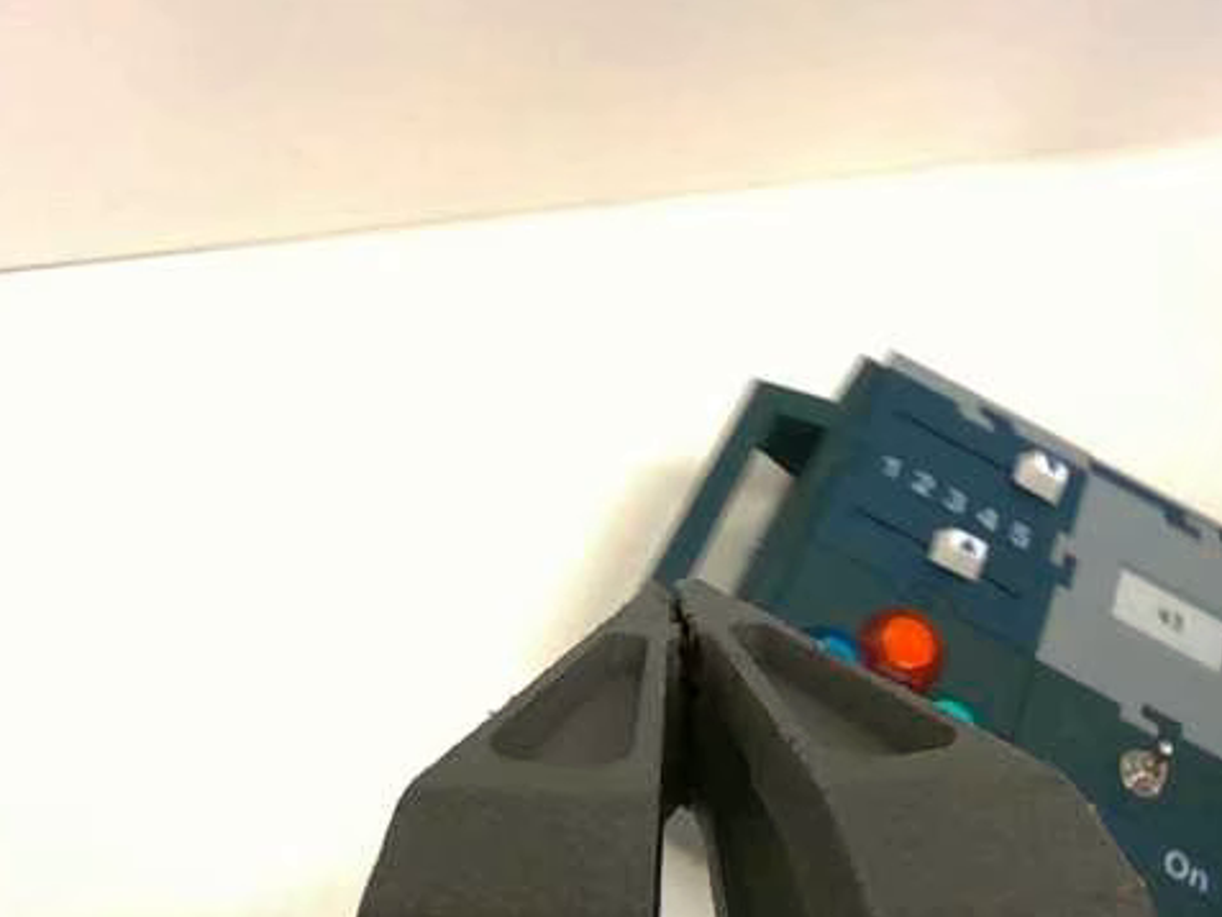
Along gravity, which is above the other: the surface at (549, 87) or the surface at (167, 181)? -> the surface at (549, 87)
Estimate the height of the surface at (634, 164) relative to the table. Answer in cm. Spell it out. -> three centimetres
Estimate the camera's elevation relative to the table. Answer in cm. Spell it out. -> forty-six centimetres
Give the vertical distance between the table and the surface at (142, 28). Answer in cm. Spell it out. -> thirteen centimetres
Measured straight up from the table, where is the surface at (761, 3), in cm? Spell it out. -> thirteen centimetres
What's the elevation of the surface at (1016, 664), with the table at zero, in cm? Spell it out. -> nine centimetres
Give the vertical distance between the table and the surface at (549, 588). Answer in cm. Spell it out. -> zero centimetres
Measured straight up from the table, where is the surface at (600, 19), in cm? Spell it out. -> thirteen centimetres
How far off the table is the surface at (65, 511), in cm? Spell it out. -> zero centimetres
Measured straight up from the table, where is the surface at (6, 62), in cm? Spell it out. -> twelve centimetres
